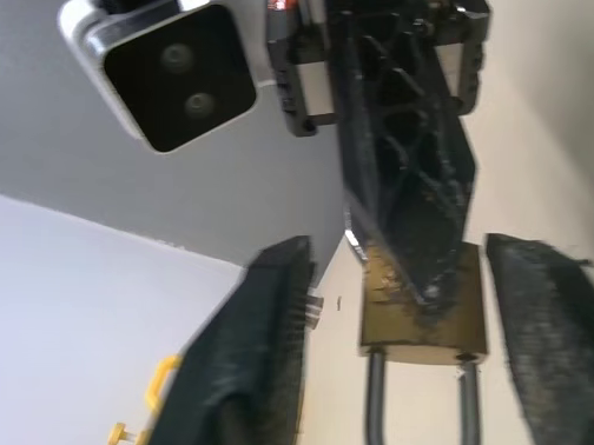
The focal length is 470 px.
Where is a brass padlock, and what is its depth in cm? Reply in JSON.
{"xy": [402, 331], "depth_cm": 8.7}
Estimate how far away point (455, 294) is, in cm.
8.9
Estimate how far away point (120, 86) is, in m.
0.12
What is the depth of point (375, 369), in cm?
9.4
